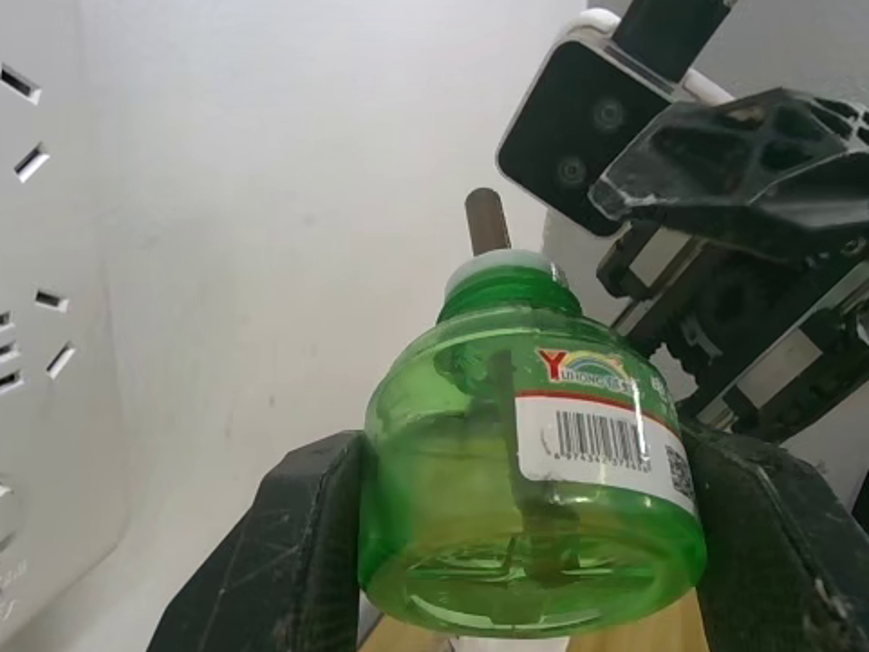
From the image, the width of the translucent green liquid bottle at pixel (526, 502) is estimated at 3.9 cm.
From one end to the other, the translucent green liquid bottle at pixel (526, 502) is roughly 5.6 cm.
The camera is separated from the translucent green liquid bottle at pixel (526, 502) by 7.6 cm.
